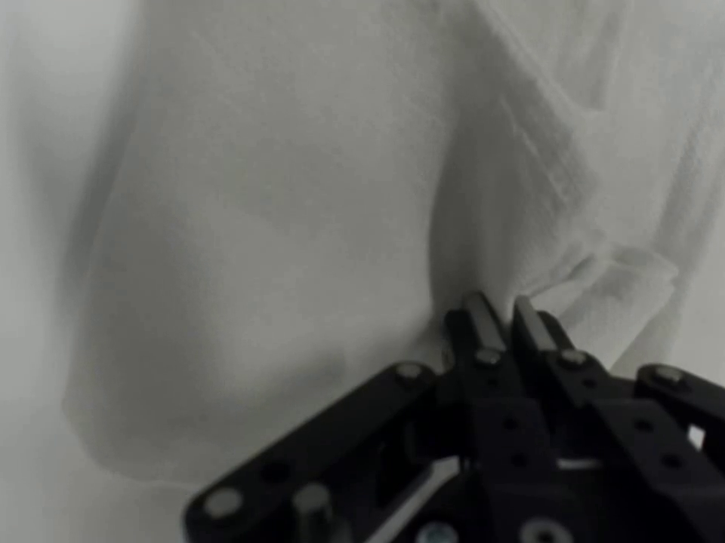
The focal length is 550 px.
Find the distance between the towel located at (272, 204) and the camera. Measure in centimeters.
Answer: 16.3 cm
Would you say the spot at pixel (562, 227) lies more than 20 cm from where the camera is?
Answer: No
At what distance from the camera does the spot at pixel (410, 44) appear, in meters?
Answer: 0.155 m
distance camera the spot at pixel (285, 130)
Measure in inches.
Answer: 6.2 in
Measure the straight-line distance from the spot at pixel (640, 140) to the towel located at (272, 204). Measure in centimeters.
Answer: 11.7 cm
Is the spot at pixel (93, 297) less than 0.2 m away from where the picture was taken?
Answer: Yes
